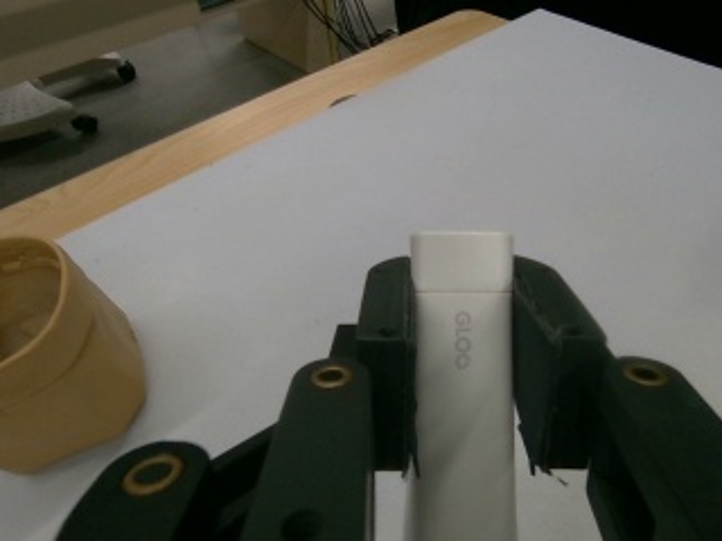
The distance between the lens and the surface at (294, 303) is 28.1 cm.
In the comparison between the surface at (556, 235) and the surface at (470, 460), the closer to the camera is the surface at (470, 460).
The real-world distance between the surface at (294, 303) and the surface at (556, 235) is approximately 16.3 cm.
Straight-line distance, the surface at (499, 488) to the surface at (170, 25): 147.7 cm.
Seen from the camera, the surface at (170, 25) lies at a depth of 130.1 cm.
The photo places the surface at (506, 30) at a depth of 48.9 cm.
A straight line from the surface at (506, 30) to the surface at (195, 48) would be 179.1 cm long.
